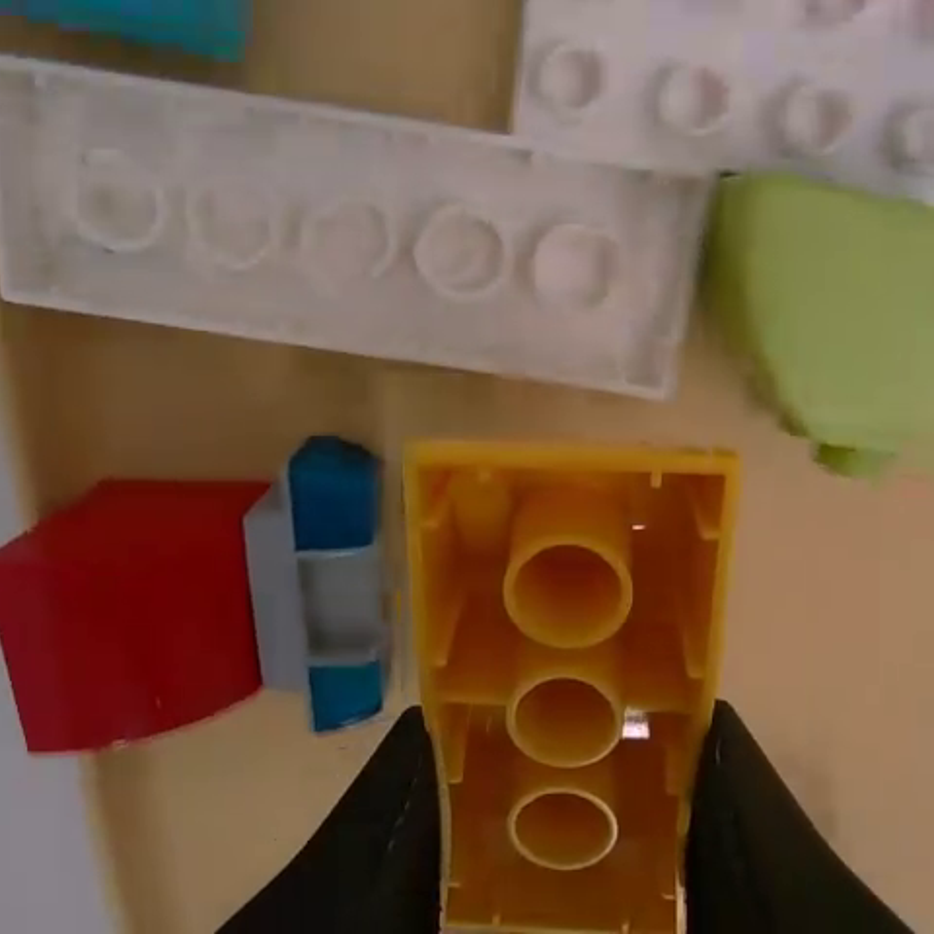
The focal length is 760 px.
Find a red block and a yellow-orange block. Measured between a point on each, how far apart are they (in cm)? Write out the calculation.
Red block: at (127, 613), depth ≈ 11.2 cm
Yellow-orange block: at (565, 672), depth ≈ 8.2 cm
Gap across the image ≈ 6.4 cm
Depth gap = 11.2 − 8.2 = 3.0 cm
Straight-line distance = √(gap across the image² + depth gap²) = √(6.4² + 3.0²) = 7.1 cm
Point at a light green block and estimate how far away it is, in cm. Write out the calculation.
Location: (866, 300)
Edge pixels: (822, 464), (877, 197)
Apparent size = √((877 − 822)² + (464 − 197)²) = 273 px
Real size ≈ 3.4 cm
Distance = focal length × real size ÷ apparent size = 760 × 3.4 ÷ 273 = 9.5 cm
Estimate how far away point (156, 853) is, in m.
0.163
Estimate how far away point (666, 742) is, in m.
0.088
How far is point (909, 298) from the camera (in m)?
0.089
